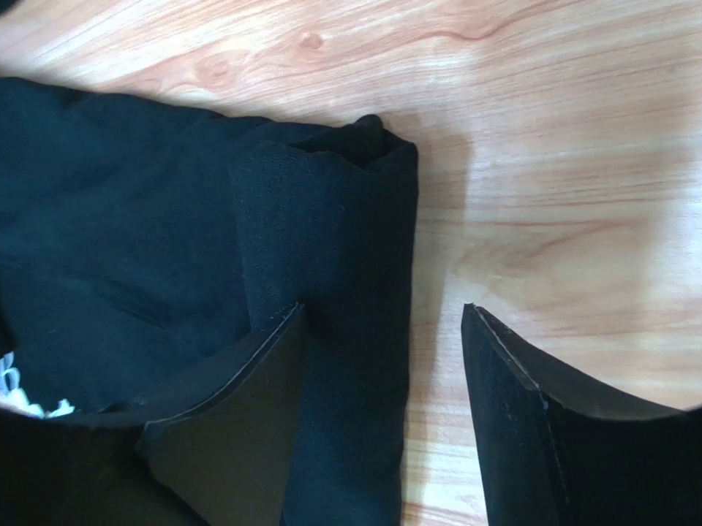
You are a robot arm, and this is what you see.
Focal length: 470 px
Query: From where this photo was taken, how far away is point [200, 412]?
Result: 7.0 cm
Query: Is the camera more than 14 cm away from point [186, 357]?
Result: yes
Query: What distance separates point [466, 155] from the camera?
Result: 15.0 cm
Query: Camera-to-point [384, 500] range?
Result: 19.0 cm
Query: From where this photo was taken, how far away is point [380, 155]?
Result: 15.3 cm
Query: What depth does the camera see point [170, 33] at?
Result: 20.0 cm
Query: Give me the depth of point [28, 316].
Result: 32.2 cm
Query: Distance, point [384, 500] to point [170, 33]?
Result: 21.2 cm
